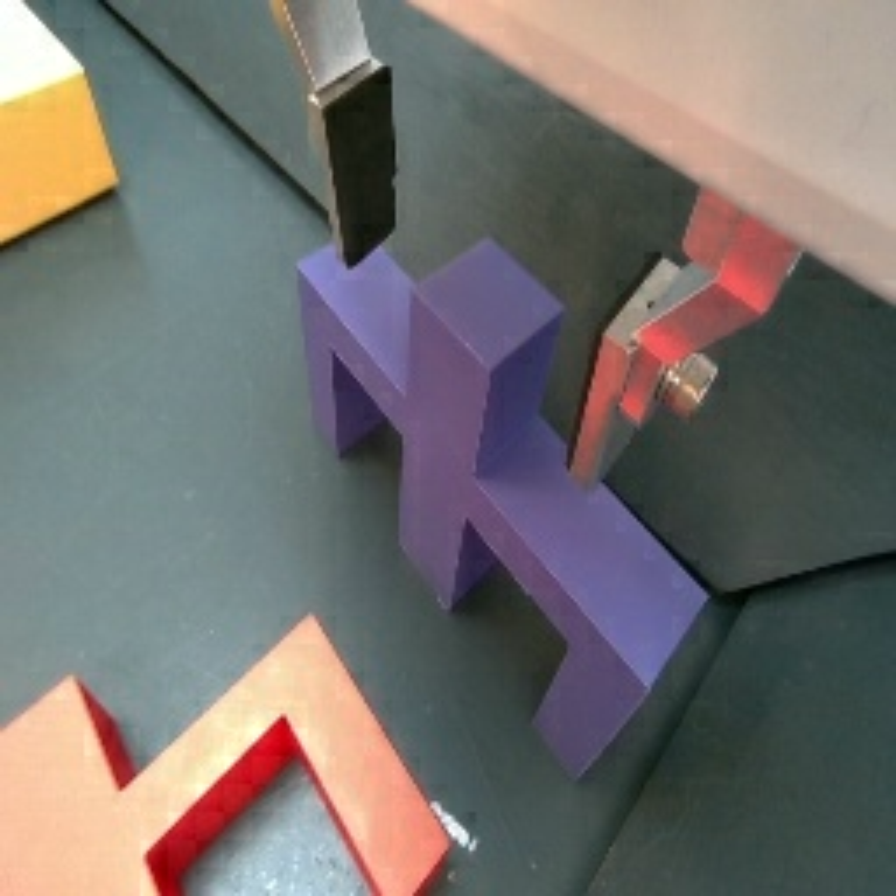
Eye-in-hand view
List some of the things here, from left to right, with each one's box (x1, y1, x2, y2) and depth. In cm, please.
red plastic block: [0, 620, 448, 896]; 14.4 cm
yellow block: [0, 0, 119, 245]; 28.6 cm
purple plastic block: [298, 242, 707, 777]; 14.4 cm

